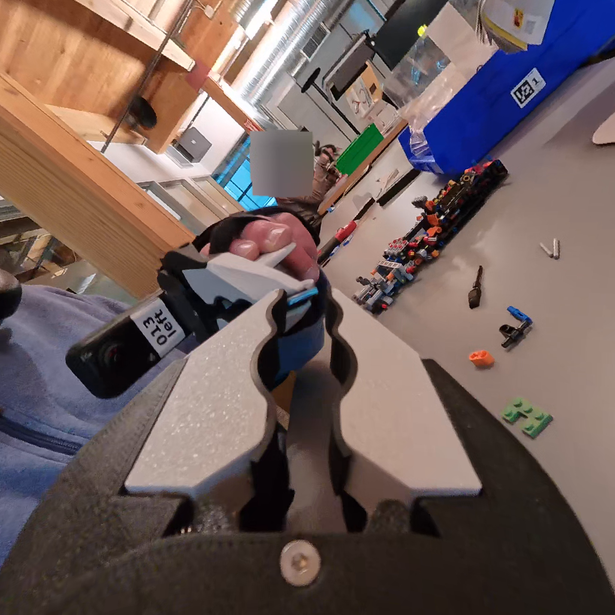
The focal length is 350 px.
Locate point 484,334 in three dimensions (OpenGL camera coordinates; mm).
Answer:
(142, -24, -276)

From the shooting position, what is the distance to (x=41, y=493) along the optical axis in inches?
9.24

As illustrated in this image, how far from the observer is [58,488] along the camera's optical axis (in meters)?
0.061

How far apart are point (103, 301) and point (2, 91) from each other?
67.6 centimetres

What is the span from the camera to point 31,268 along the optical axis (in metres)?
4.336

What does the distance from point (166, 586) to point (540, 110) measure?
671mm

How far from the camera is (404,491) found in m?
0.062

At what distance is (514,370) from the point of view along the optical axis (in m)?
0.230

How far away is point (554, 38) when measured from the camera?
0.498 m

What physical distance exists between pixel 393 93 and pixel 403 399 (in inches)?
23.59

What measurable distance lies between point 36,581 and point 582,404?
22.9 centimetres

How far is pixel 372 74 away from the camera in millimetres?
2125

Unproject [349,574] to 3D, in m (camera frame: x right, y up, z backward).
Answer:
(0.006, -0.038, -0.046)

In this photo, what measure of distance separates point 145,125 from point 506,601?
5874 mm

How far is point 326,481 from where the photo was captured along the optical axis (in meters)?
0.300

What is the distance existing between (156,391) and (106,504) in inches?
1.08

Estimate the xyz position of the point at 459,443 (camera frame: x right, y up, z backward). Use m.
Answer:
(0.032, -0.029, -0.070)

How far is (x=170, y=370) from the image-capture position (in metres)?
0.088
